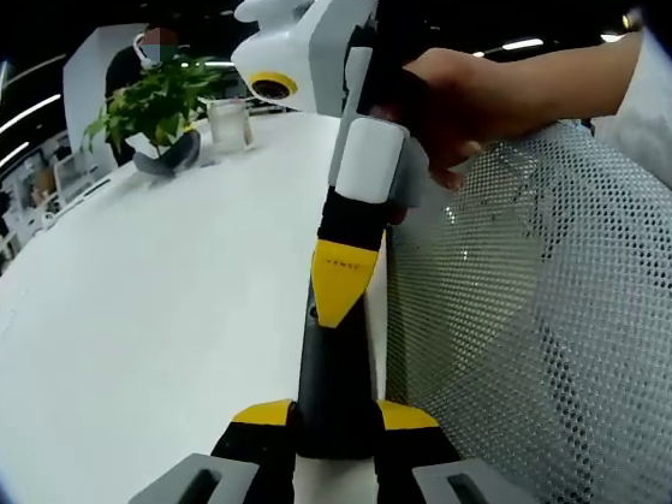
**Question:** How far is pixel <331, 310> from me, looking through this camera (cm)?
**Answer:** 12.9 cm

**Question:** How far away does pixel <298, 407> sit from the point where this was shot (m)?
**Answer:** 0.101 m

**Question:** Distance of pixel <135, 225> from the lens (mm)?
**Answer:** 299 mm

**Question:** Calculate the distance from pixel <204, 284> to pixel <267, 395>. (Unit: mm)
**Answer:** 116 mm

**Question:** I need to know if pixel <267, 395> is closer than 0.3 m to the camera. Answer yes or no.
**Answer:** Yes

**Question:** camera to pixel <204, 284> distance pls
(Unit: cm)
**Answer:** 19.6 cm

